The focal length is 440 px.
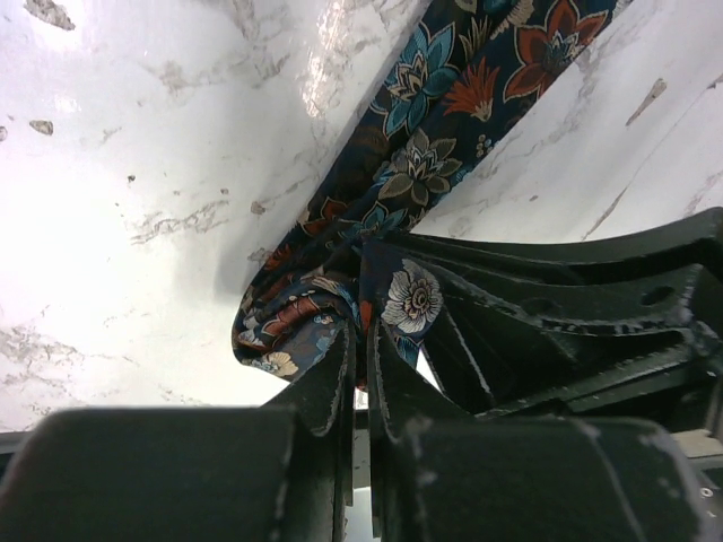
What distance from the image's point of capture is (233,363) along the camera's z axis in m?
0.239

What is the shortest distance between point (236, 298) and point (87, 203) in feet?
0.240

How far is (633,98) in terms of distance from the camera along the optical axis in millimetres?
182

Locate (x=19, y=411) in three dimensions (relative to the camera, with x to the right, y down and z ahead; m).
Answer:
(-0.175, 0.070, 0.220)

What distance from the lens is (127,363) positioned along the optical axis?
21.6 cm

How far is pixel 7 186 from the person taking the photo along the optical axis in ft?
0.460

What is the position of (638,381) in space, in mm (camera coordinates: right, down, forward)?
(66, 26, 107)

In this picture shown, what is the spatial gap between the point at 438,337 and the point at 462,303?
24mm

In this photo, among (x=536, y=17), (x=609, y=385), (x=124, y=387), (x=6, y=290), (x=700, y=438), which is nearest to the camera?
(x=700, y=438)

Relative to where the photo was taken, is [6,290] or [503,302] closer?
[503,302]

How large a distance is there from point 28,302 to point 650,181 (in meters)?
0.289

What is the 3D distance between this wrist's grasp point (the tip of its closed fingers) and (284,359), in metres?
0.038

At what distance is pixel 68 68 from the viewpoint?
0.122m

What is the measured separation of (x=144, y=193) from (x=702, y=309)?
0.168m

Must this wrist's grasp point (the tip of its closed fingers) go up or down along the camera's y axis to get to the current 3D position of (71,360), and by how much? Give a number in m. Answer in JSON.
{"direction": "down", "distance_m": 0.023}

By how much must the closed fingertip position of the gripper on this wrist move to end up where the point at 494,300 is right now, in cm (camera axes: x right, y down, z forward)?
(4.2, -1.0, -0.8)

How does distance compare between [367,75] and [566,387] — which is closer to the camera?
[566,387]

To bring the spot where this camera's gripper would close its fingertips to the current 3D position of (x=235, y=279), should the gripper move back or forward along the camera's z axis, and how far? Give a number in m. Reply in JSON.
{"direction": "forward", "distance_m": 0.046}

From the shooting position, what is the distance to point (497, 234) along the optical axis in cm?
22.0

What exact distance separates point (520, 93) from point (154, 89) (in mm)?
118

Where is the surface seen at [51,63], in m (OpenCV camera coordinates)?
(-0.087, -0.057, 0.120)

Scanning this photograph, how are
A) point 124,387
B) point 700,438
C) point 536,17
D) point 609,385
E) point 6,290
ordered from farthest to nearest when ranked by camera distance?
point 124,387 > point 6,290 > point 536,17 > point 609,385 > point 700,438

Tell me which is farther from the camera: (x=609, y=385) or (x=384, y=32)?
(x=384, y=32)

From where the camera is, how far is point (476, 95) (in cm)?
14.8

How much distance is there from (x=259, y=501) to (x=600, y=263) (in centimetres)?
13.4

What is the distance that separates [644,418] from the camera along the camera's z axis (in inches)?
4.36

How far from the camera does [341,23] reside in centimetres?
13.2
